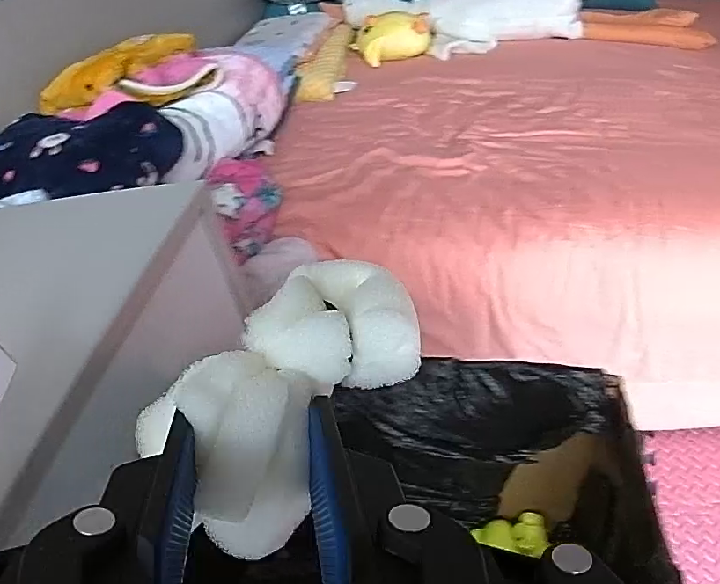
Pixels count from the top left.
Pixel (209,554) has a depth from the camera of 15.0 inches.
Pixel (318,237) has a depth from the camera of 32.9 inches.
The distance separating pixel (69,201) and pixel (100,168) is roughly 5.3 inches.
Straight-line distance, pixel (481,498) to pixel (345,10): 59.5 inches.
